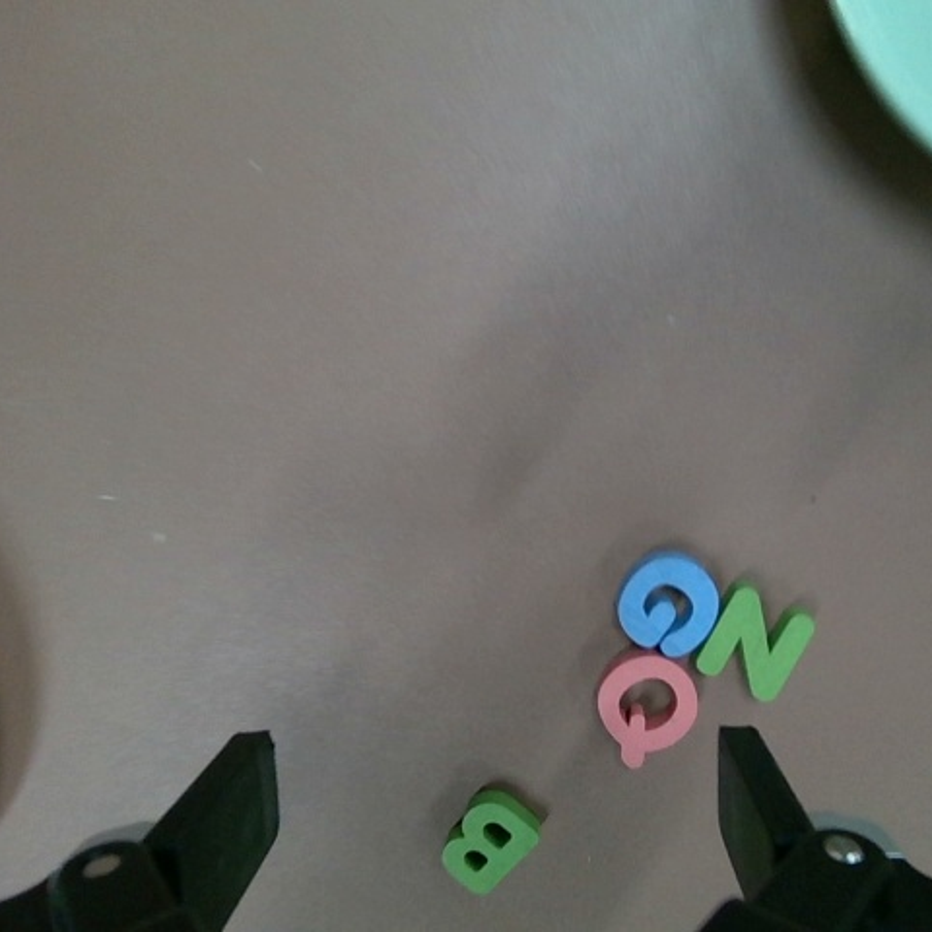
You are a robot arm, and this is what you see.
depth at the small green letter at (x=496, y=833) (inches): 9.9
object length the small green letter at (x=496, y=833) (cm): 3.4
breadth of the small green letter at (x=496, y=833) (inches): 0.9
